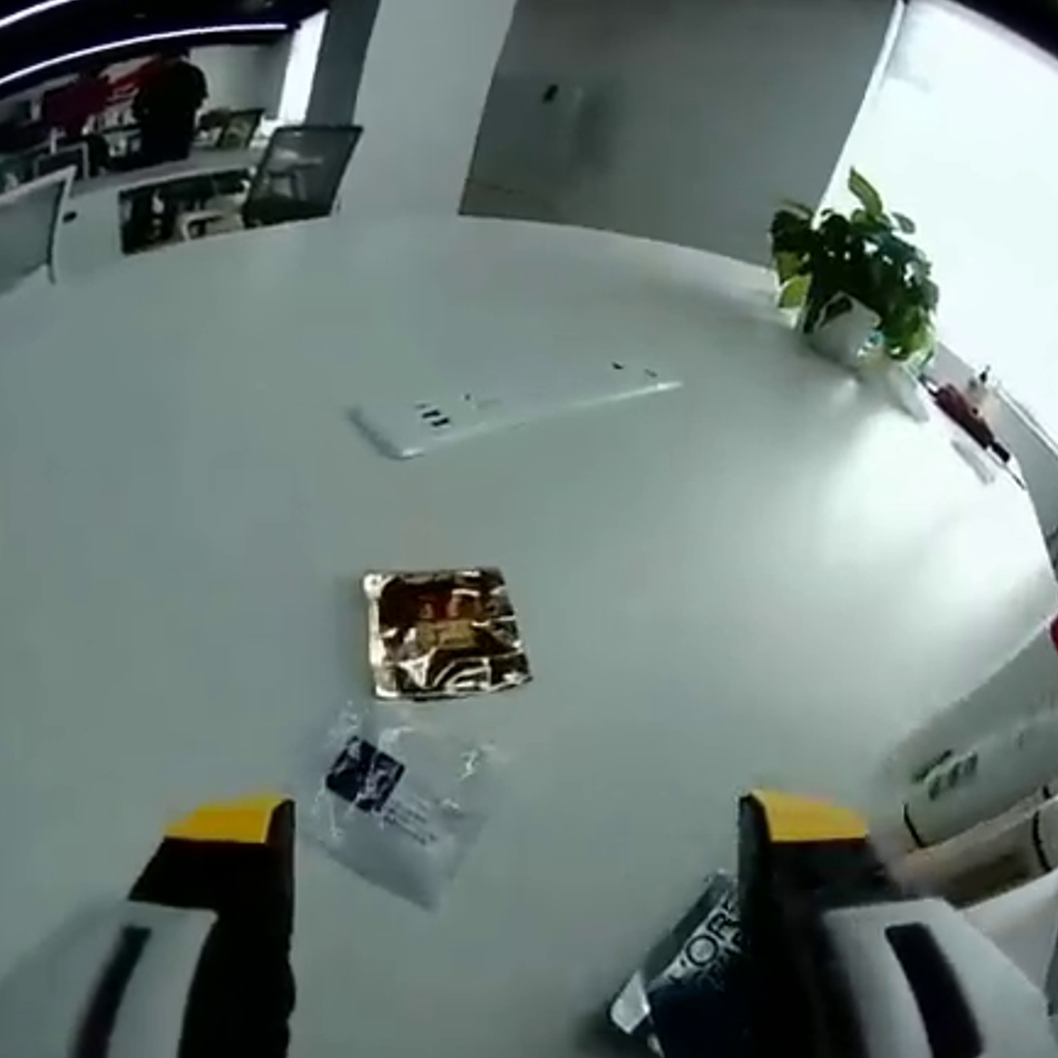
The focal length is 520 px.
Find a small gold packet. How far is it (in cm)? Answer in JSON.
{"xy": [445, 641], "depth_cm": 20.5}
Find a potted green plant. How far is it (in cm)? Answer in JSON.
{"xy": [858, 282], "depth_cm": 63.3}
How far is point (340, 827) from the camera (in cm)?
14.9
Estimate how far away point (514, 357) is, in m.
0.389
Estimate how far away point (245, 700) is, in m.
0.169
